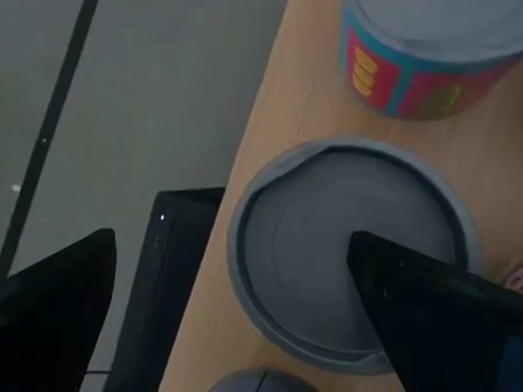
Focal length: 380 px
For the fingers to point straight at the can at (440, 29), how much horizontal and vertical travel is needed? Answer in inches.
You'd go 2.0 inches to the right and 2.4 inches up.

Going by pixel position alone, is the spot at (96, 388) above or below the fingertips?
The spot at (96, 388) appears below the fingertips in the photo.

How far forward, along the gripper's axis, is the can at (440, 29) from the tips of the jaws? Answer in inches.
About 0.3 inches along the axis.

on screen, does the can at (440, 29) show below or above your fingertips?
The can at (440, 29) appears above the fingertips in the image.

